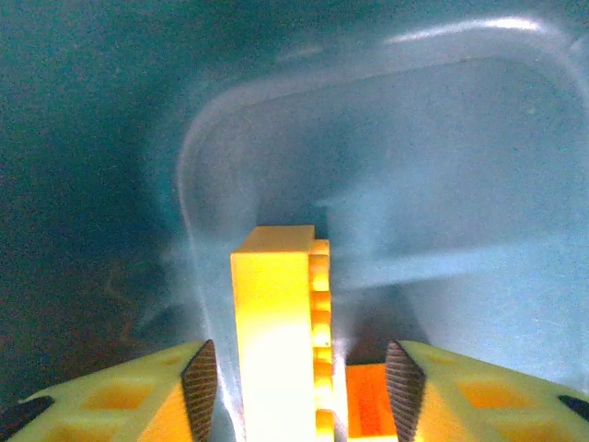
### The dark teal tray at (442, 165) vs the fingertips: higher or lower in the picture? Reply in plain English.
The dark teal tray at (442, 165) is higher in the picture.

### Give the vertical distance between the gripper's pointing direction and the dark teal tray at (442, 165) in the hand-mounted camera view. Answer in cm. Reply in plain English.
Offset is 4.0 centimetres up.

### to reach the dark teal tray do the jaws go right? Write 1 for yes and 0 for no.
1

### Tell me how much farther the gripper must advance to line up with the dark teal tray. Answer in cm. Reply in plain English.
Approximately 3.7 centimetres.

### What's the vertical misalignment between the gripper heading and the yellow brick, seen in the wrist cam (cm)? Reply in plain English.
Roughly 1.3 centimetres up.

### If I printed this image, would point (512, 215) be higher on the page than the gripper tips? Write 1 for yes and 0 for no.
1.

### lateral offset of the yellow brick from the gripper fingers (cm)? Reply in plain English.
Maybe 0.6 centimetres left.

